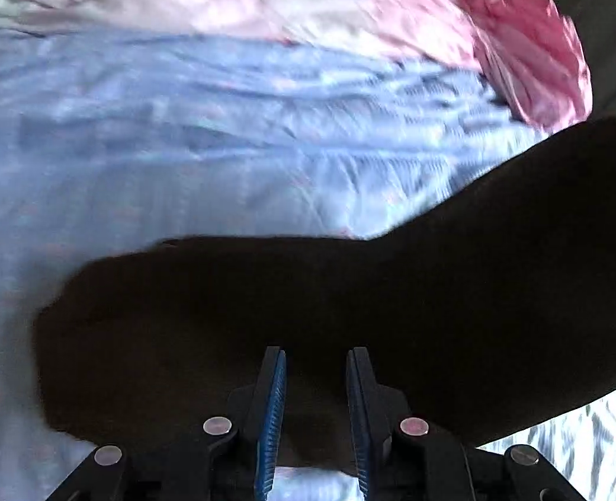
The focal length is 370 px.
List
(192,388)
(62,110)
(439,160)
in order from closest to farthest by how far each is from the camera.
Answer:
(192,388) → (62,110) → (439,160)

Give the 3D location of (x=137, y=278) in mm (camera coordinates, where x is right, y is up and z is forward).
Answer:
(-124, -20, 245)

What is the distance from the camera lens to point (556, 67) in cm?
45.6

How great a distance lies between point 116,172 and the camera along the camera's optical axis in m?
0.297

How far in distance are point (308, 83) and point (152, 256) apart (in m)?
0.267

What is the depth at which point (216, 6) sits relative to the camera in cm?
36.0

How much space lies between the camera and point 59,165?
28.4 cm

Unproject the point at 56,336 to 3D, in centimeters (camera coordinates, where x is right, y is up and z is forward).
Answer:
(-18.6, -6.1, 21.7)

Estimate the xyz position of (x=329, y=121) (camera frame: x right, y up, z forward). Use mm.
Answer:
(21, 130, 354)

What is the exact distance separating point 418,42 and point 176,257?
43.3 centimetres

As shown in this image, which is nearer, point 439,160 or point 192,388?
point 192,388

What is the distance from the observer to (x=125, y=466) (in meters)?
0.061

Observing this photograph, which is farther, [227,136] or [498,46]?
[498,46]

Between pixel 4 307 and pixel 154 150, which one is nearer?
pixel 4 307

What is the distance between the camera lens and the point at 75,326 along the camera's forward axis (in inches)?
8.72

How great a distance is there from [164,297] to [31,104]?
24.1 centimetres

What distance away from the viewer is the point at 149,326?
22.9cm

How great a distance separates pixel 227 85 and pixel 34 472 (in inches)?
15.69

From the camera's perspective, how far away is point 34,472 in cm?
18.8

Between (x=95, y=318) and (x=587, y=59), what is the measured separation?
1967mm

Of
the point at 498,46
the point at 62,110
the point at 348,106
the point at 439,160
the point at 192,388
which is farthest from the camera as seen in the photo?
the point at 498,46

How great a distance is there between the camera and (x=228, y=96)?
1.086 ft

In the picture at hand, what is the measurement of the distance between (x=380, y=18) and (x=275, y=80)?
19.1 cm
